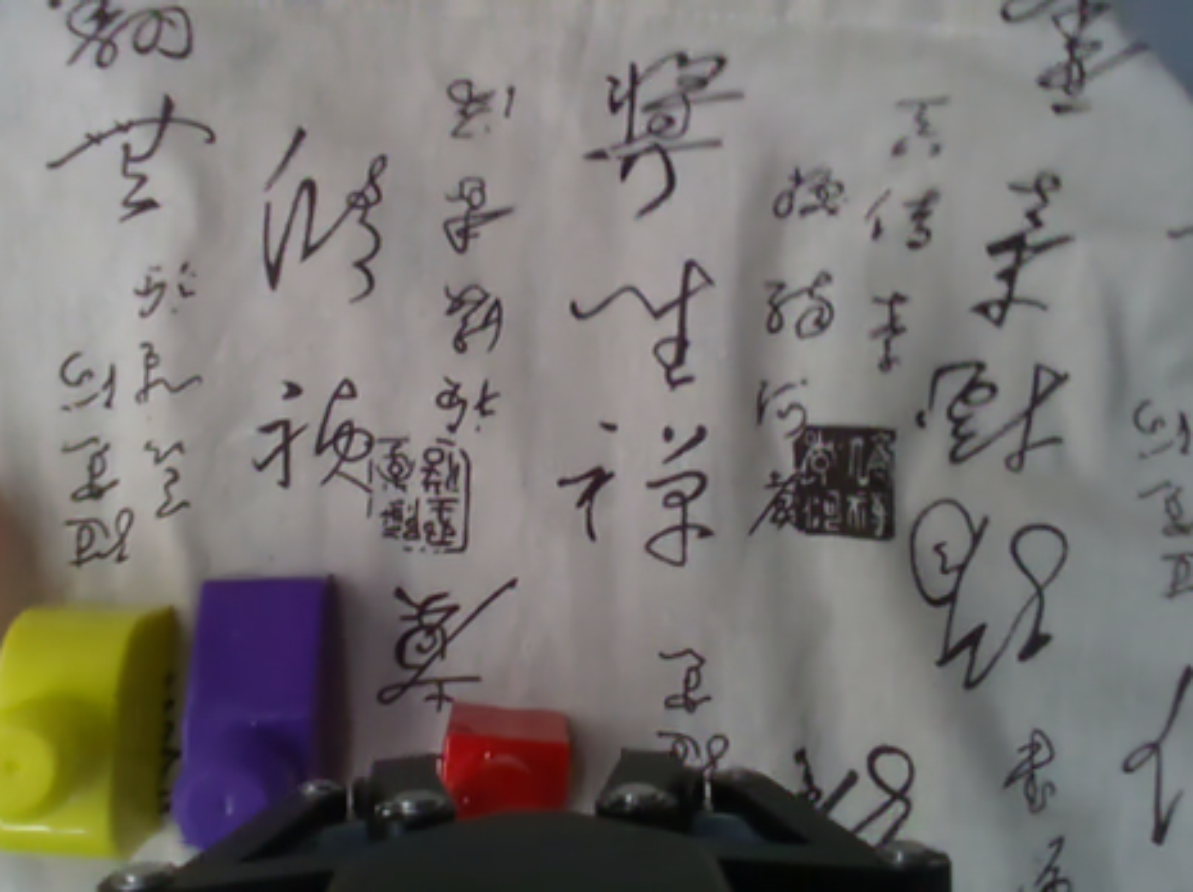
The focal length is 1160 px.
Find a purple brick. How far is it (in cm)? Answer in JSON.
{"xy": [257, 706], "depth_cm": 28.3}
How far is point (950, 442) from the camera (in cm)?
32.2
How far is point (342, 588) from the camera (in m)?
0.321
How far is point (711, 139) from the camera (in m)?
0.324
